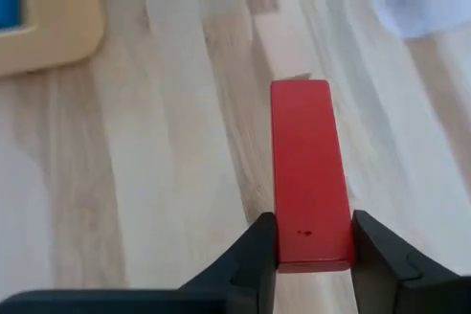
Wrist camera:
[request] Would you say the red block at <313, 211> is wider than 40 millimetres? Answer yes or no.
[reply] no
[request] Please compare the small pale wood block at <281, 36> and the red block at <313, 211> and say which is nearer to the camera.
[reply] red block
